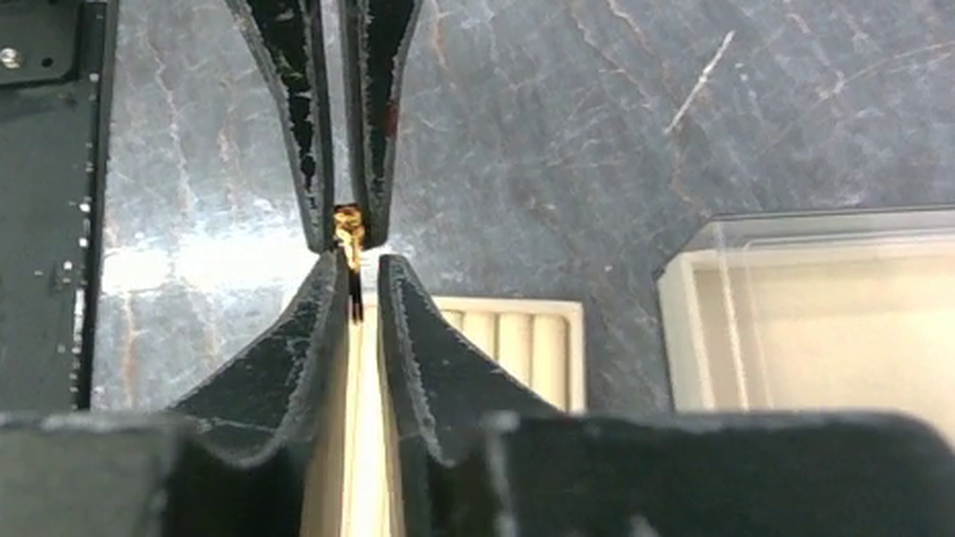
[request] Fingers closer to the beige slotted tray near column 529, row 337 or the beige tray box near column 890, row 308?
A: the beige slotted tray B: the beige tray box
[reply] A: the beige slotted tray
